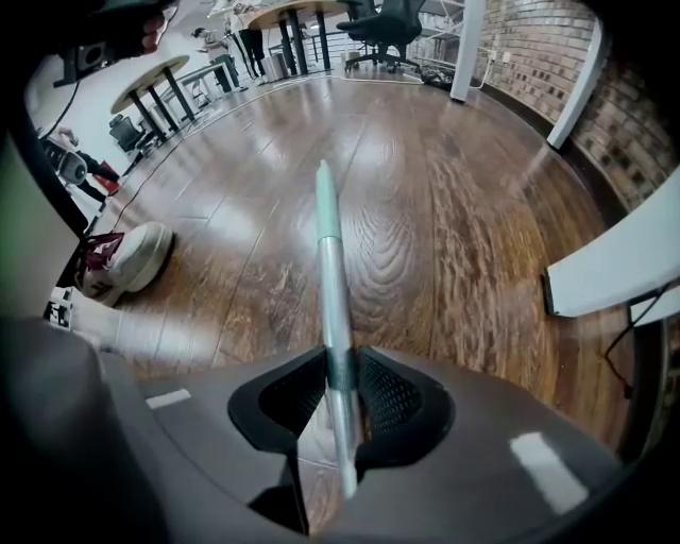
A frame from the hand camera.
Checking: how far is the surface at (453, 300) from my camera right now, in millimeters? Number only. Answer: 111
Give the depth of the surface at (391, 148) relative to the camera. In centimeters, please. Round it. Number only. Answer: 19
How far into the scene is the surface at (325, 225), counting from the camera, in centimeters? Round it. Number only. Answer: 14
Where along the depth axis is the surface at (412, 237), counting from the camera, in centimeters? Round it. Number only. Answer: 13
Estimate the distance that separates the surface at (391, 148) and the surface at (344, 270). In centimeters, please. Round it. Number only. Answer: 20
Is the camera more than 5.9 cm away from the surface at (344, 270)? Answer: Yes
